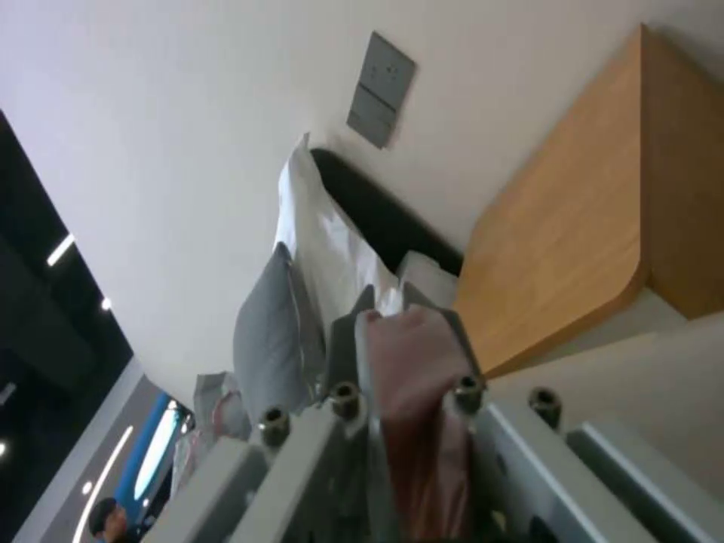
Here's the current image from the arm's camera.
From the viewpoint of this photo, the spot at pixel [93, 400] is 4436 millimetres away.
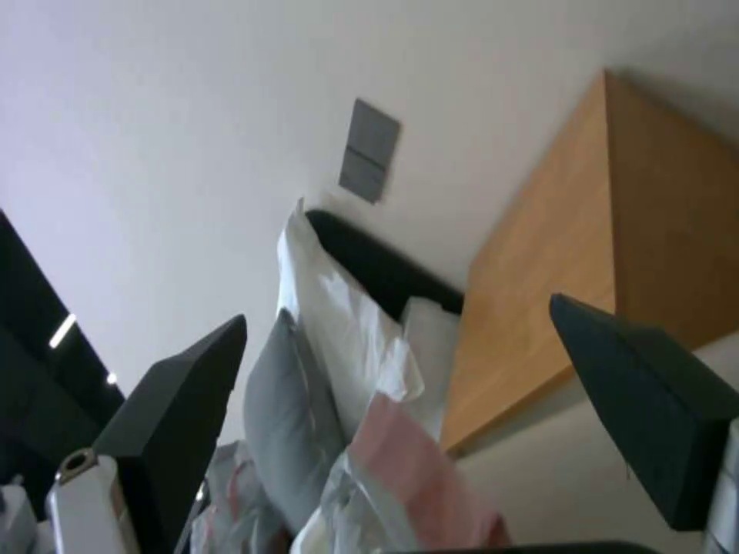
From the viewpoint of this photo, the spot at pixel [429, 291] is 912 millimetres away.
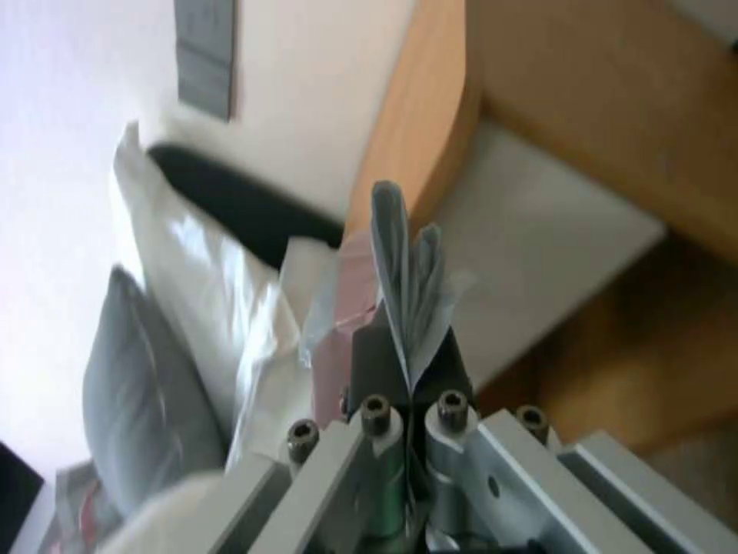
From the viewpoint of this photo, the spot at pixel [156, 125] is 691 millimetres away.
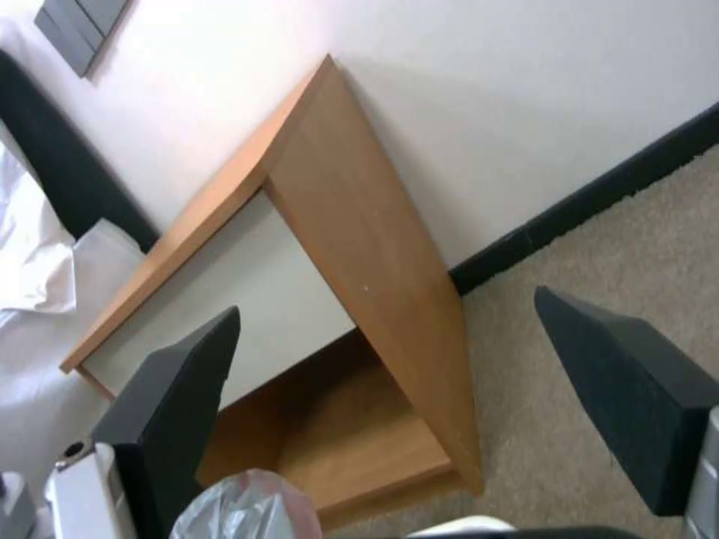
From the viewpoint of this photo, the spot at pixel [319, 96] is 484 millimetres away.
